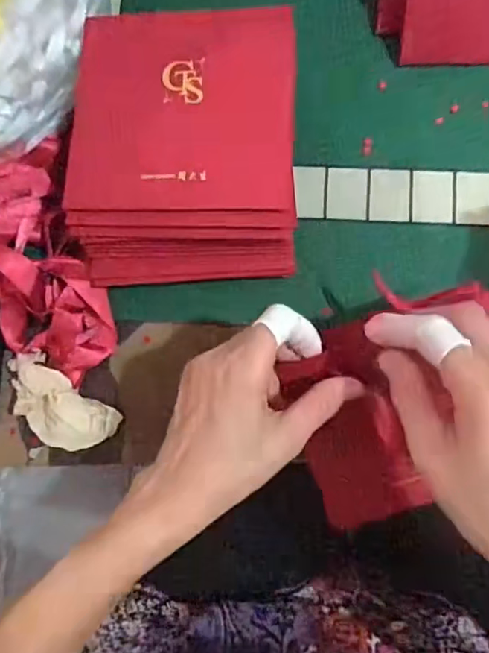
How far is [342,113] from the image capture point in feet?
1.35

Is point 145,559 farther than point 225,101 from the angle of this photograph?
No

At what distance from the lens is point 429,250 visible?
39.1 cm

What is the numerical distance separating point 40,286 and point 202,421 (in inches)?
6.83

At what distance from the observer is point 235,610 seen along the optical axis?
16.93 inches

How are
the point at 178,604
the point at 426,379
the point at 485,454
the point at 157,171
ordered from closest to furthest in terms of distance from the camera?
the point at 485,454 < the point at 426,379 < the point at 157,171 < the point at 178,604

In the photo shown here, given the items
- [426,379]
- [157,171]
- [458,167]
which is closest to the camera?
[426,379]

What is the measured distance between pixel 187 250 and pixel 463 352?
0.19 metres

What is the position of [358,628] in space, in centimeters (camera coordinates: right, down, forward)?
(8.7, 23.1, 41.7)

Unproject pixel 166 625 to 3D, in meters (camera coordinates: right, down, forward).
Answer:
(-0.065, 0.245, 0.446)

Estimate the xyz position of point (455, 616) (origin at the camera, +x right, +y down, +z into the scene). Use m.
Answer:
(0.169, 0.233, 0.438)

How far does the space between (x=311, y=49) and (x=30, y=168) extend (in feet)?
0.77

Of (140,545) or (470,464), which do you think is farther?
(140,545)

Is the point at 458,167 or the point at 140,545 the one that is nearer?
the point at 140,545

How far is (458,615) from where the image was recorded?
1.438 ft

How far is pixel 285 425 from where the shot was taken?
0.30 m

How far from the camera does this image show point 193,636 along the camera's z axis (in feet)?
1.37

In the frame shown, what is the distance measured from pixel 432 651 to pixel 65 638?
291 millimetres

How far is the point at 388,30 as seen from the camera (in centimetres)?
40.8

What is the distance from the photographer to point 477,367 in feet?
0.82

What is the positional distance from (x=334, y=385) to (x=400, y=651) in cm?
24.2

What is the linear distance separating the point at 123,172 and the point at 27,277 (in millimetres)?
104

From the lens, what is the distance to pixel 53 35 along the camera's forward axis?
0.34 meters
